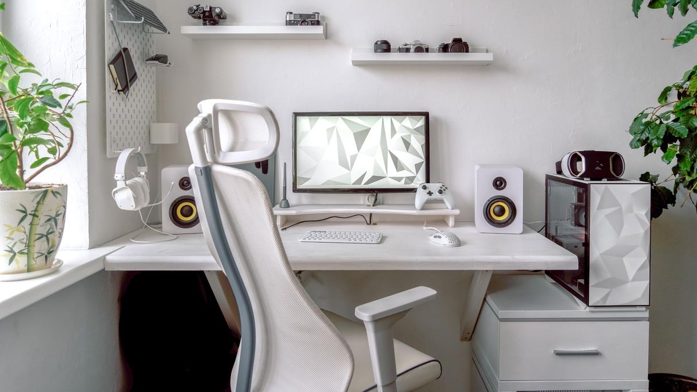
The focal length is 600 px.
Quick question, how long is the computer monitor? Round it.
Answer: 0.6 metres
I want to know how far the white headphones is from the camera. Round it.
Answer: 2.0 metres
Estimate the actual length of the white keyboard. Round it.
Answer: 0.3 metres
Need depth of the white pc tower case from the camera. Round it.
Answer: 2.0 metres
